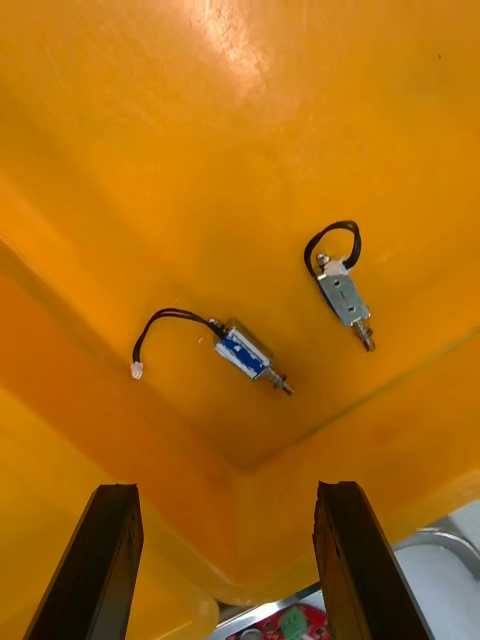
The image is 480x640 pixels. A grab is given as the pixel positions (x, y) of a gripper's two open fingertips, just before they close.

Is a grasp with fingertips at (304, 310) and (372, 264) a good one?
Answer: Yes

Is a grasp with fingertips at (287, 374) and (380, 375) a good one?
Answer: No

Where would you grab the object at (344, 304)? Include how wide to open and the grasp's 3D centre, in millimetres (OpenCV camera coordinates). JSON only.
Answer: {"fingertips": [[314, 322], [379, 285]], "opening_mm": 36, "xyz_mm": [57, -3, 195]}

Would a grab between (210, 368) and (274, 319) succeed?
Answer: Yes

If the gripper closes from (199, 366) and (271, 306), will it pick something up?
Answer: Yes

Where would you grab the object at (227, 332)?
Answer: [[231, 378], [281, 334]]

